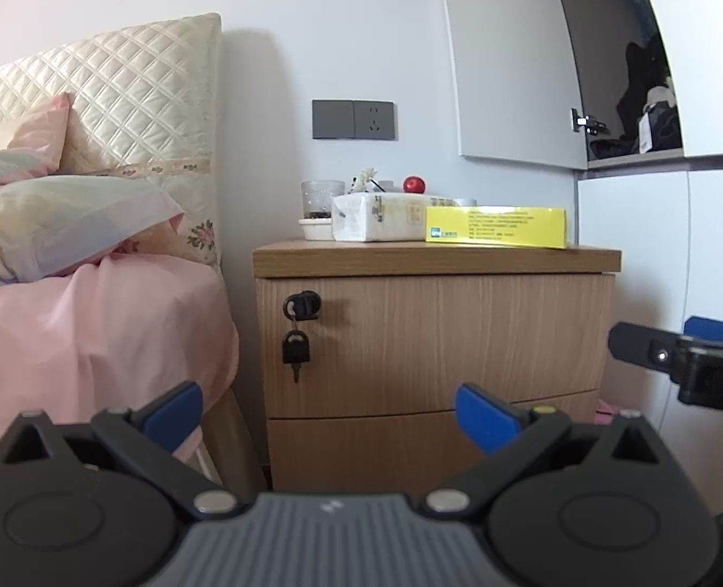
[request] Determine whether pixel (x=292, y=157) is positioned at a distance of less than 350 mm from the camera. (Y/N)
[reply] N
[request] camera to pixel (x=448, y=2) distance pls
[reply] 715 mm
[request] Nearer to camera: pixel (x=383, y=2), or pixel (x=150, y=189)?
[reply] Pixel (x=150, y=189)
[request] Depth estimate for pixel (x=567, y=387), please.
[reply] 405 mm
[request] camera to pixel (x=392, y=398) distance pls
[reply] 385 mm
